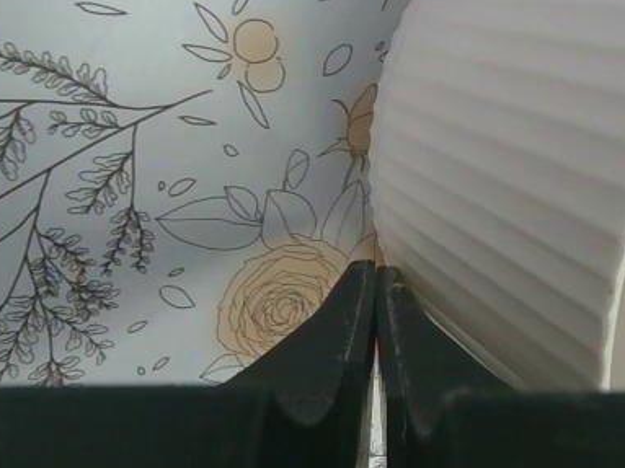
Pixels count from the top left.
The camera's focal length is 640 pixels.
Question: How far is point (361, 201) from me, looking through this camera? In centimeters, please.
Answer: 17.4 centimeters

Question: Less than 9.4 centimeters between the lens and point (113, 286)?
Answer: no

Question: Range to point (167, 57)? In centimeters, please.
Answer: 14.1 centimeters

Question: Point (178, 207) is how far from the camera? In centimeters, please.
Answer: 15.5 centimeters

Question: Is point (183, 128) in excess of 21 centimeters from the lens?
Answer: no

